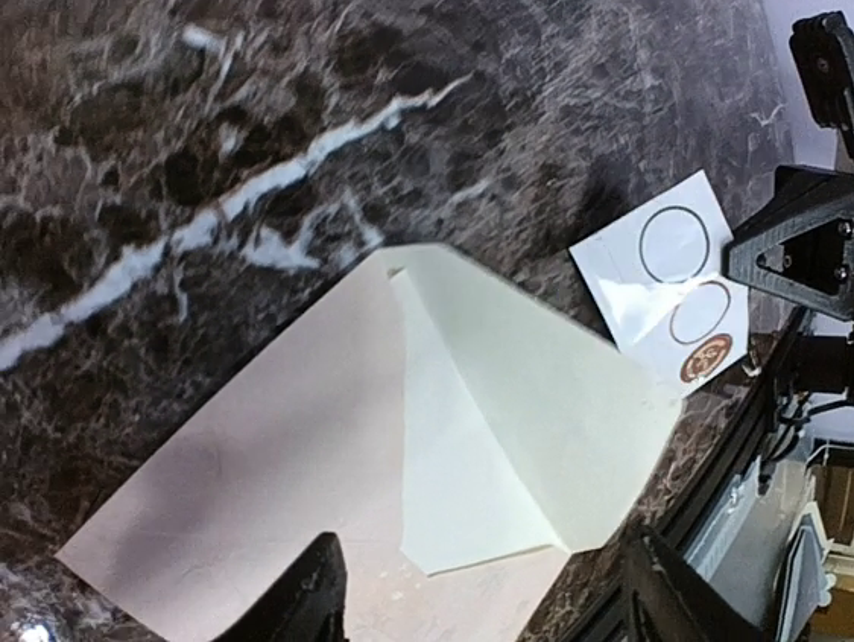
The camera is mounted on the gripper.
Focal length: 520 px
How far ahead of the fingertips, along the approach axis, is the envelope at pixel x=433, y=420? -> Roughly 0.058 m
Tell me the distance from the camera to the round brown seal sticker. -> Roughly 0.230 m
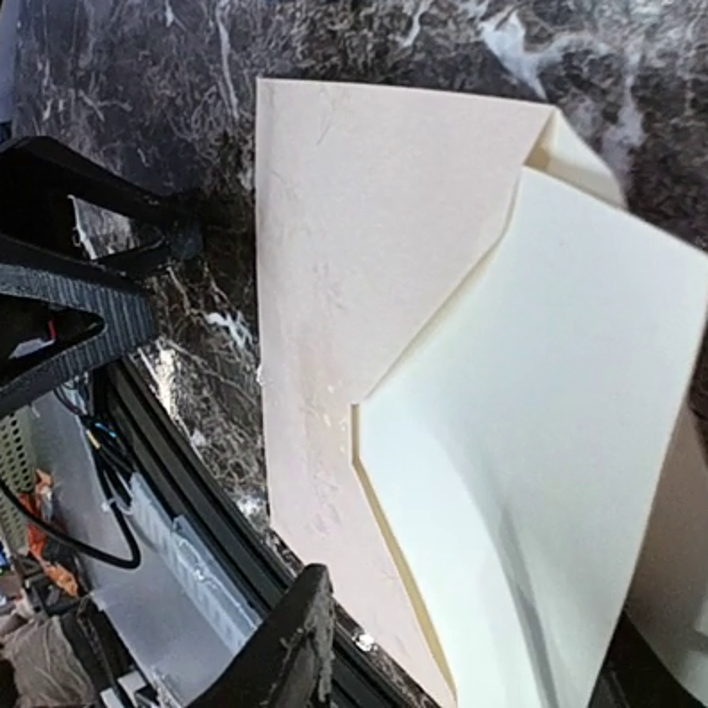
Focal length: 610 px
How far ahead of the fingertips, along the approach axis, is the envelope at pixel x=481, y=337? -> Roughly 0.050 m
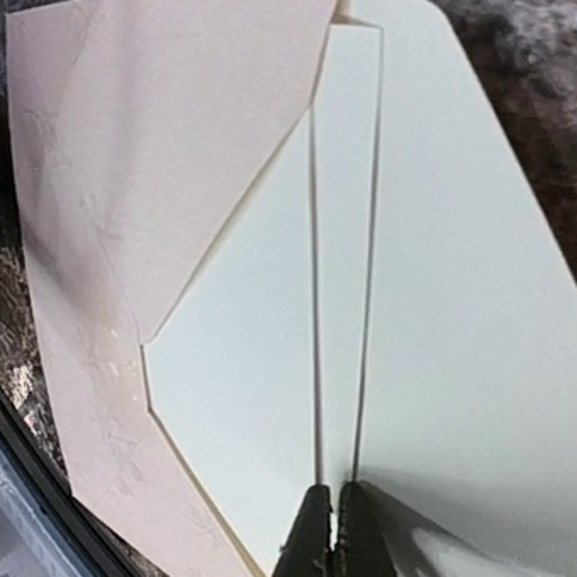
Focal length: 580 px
How far ahead of the fingertips, along the approach axis, is the envelope? -> Roughly 0.013 m
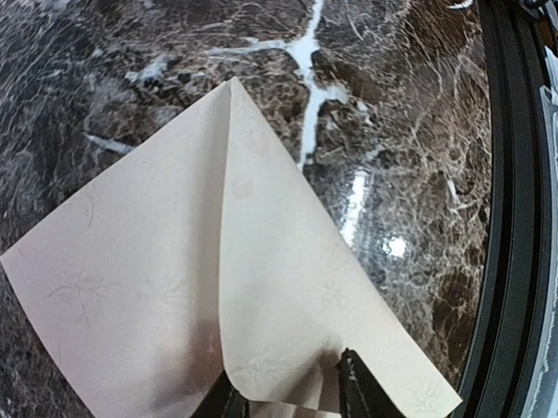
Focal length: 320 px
How far ahead of the fingertips, along the approach axis, is the pinkish-tan envelope? -> Roughly 0.022 m
